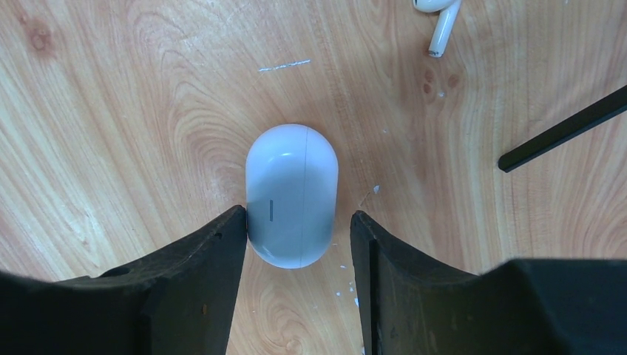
Determine whether pixel (576, 321) is positioned at a distance of less than 1.3 cm from the camera. Reply YES or NO. Answer: NO
What's the additional depth of pixel (136, 111) compared with pixel (31, 282)? Answer: Around 10.5 cm, I think.
Now determine: the wooden tabletop at (111, 89) or pixel (260, 325), which is farther from the camera? Answer: I'd go with pixel (260, 325).
How far does pixel (38, 100) lie from the point of view of this shot? Answer: Approximately 14.3 cm.
How far off is the smooth white oval charging case at (292, 170) from whoever took this picture? Answer: I'd say 12.4 cm.
